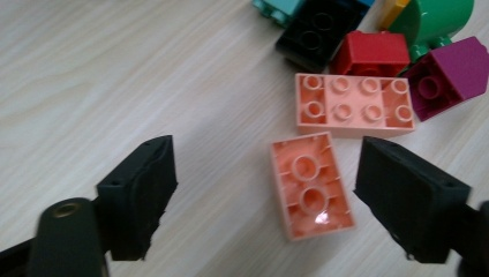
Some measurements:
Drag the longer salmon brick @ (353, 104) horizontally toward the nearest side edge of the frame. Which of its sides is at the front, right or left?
right
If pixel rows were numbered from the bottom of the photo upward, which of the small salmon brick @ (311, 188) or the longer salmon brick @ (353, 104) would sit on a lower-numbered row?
the small salmon brick
